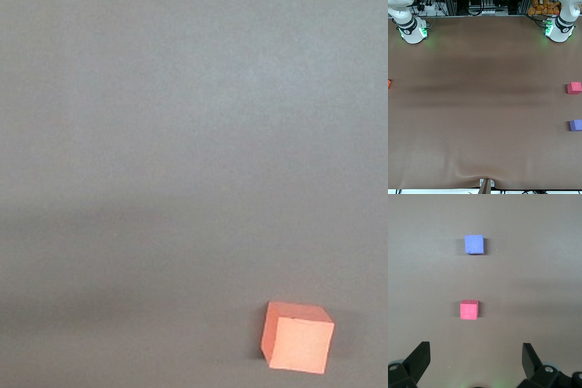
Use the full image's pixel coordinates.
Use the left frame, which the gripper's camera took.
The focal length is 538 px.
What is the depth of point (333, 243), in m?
0.612
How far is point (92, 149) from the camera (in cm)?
59.4
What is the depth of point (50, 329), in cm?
64.6
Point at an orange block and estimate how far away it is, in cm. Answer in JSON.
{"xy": [299, 338], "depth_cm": 58.5}
